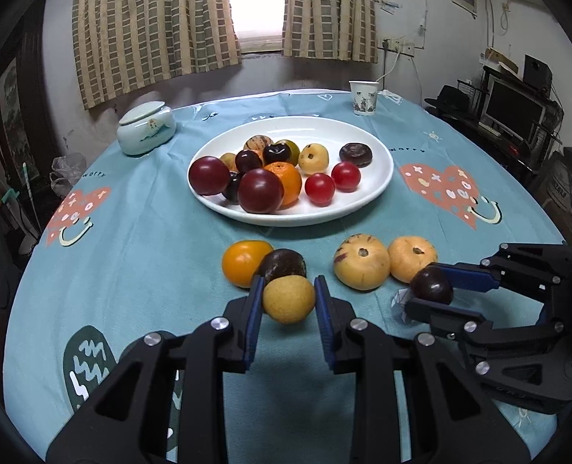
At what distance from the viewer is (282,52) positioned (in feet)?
2.441

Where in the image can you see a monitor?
(512, 105)

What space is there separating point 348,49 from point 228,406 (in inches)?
43.97

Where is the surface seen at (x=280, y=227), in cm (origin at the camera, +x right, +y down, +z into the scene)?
(-0.5, -0.4, 21.7)

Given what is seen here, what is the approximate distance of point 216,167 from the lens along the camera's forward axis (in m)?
0.196

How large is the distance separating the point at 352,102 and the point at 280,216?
49.3cm

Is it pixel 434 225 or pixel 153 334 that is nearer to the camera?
pixel 153 334

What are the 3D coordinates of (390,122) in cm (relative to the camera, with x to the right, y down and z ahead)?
(23.3, -24.2, 42.0)

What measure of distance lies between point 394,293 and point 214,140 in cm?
30.6

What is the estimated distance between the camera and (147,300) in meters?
0.162

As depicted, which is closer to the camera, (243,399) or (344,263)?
(243,399)

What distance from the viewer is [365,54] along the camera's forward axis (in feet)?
2.457

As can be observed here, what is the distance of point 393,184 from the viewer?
0.855 feet

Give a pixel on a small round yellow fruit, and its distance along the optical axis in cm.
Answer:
(288, 299), 10.2 cm

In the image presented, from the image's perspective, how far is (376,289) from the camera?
16.8cm

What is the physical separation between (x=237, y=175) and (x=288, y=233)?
8.0 cm

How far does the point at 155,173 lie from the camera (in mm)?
301

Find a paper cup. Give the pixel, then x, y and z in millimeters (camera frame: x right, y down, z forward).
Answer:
(364, 98), at (179, -304, 426)

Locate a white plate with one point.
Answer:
(342, 203)

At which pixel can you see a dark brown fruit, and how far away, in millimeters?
(285, 264), 146 millimeters

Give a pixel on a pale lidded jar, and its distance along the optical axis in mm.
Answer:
[147,127], 335 mm

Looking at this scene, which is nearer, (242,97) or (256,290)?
(256,290)

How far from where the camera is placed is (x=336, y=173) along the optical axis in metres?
0.234
